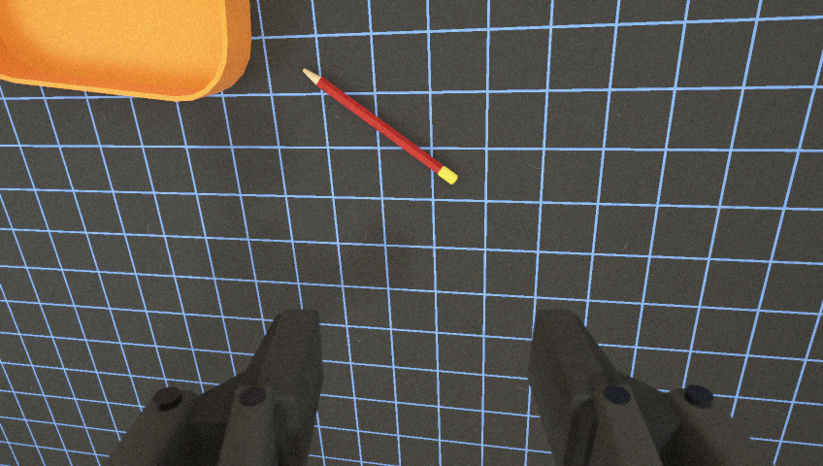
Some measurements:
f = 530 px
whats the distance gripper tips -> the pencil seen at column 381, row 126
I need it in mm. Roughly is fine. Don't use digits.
two hundred fifty-three millimetres
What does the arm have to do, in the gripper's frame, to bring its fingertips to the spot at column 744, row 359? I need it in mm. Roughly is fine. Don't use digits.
two hundred forty-three millimetres right; one hundred sixty-seven millimetres down; one hundred ninety-nine millimetres forward
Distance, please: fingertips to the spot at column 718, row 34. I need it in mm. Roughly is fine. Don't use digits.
two hundred eighty-seven millimetres
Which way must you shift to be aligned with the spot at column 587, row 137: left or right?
right
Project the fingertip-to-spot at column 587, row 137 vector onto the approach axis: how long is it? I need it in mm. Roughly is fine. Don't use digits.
two hundred thirty millimetres
